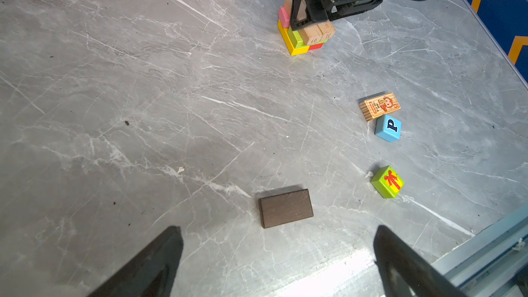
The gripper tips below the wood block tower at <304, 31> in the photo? Yes.
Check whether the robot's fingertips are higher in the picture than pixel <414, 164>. No.
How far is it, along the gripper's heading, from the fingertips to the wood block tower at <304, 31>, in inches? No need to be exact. About 10 inches.
